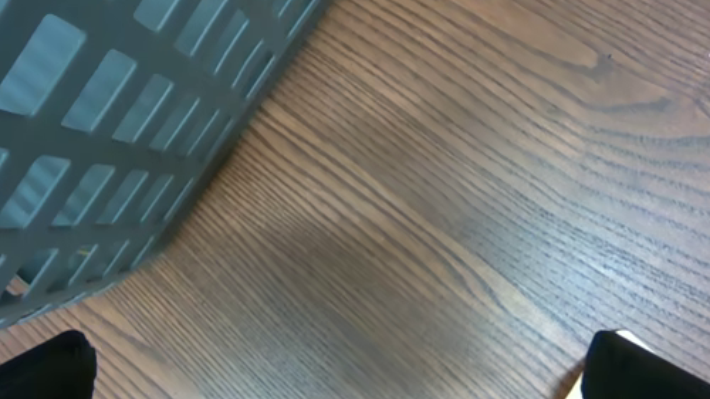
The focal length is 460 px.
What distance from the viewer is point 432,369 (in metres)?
0.247

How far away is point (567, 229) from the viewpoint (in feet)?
0.795

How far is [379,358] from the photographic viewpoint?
0.826 ft

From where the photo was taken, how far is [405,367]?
0.818 ft

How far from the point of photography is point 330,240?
0.261 metres

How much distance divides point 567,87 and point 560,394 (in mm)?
158

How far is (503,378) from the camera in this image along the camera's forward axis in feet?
0.793

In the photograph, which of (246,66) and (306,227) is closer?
(246,66)

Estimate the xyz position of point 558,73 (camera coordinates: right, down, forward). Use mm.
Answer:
(108, -67, 249)

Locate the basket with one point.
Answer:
(90, 97)

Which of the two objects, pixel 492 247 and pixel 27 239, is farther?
pixel 492 247

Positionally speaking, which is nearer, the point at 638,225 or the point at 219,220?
the point at 638,225

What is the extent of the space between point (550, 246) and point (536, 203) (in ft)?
0.075

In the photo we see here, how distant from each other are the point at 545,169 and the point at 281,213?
0.146 metres

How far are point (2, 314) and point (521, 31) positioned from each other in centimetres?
27.0

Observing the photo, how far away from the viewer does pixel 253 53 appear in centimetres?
20.0

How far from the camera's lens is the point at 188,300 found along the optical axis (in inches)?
10.68

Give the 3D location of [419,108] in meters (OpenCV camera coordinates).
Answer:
(0.036, -0.051, 0.259)
